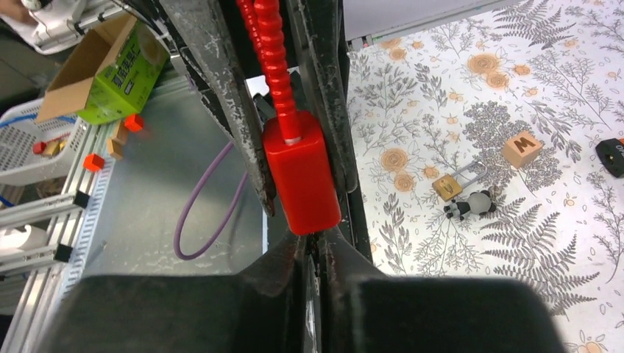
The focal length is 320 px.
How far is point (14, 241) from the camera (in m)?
0.61
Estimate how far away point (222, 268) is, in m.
0.46
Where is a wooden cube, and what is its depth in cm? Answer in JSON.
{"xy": [523, 147], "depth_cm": 39.1}
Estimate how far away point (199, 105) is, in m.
0.66
